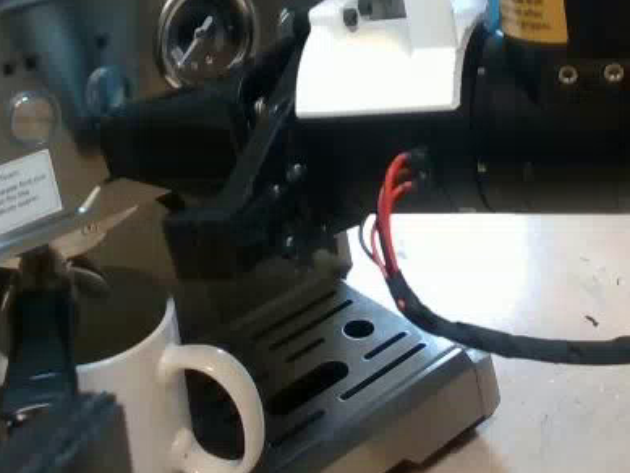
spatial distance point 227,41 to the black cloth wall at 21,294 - Not in the image.
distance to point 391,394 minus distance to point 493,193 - 24.9 cm.
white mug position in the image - 135,386
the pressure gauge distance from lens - 37.6 cm.
